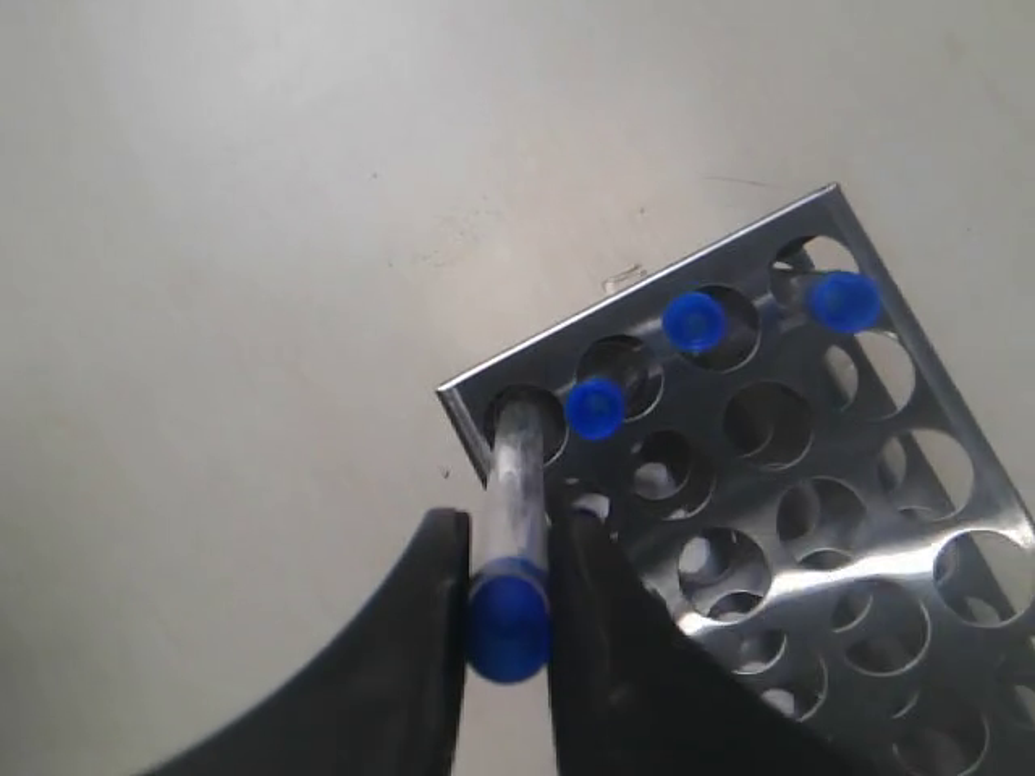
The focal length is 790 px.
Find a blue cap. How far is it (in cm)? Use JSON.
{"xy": [843, 299], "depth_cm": 15.6}
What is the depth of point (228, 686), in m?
0.275
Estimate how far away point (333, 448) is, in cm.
27.9
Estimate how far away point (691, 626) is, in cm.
18.5
